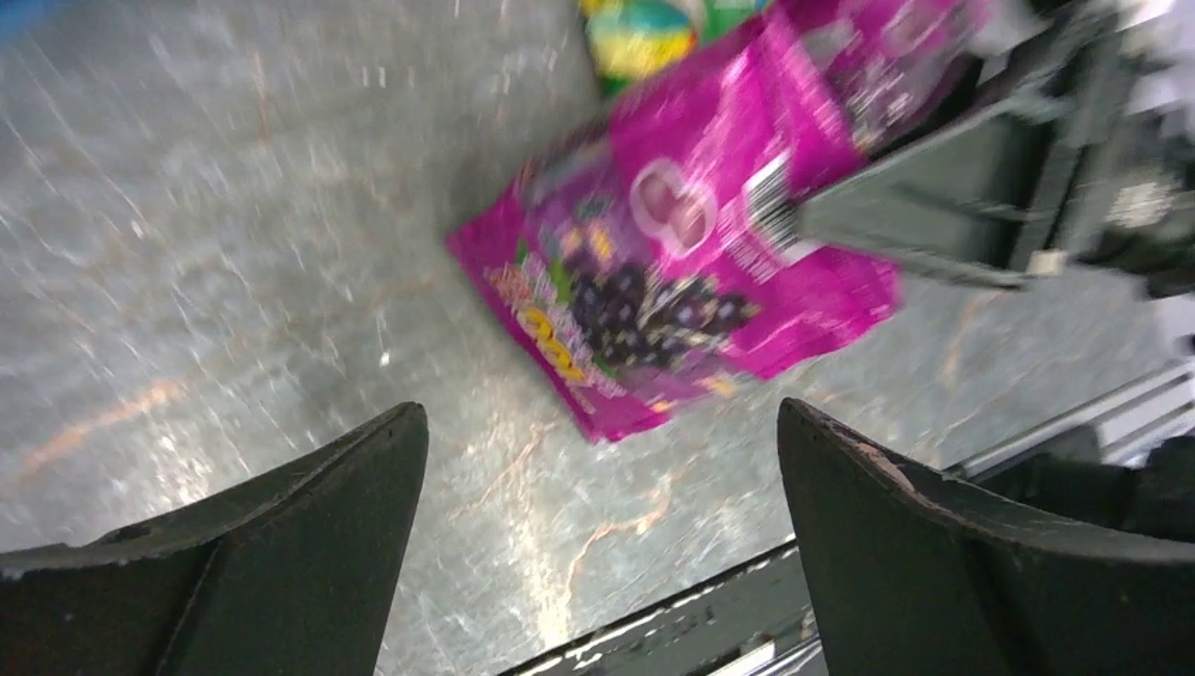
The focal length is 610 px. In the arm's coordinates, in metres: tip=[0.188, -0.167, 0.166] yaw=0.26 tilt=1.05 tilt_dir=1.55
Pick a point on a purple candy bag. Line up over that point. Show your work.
Purple candy bag: at (644, 273)
Where the gripper would land: (455, 409)
Offset right in the picture ~ 0.050 m
Offset up in the picture ~ 0.051 m
Picture right, in the arm's axes = (cos(yaw), sin(yaw)) = (cos(0.26), sin(0.26)) = (0.966, 0.257)
Picture up, in the arm's axes = (-sin(yaw), cos(yaw)) = (-0.257, 0.966)
Move = offset right * picture right + offset up * picture up = 0.050 * (0.966, 0.257) + 0.051 * (-0.257, 0.966) = (0.035, 0.062) m
New position = tip + move = (0.188, -0.167) + (0.035, 0.062) = (0.223, -0.105) m
Distance to move = sqrt(0.035**2 + 0.062**2) = 0.071 m
Lined up before the move (within 0.02 m)? 0.071 >= 0.02, so no
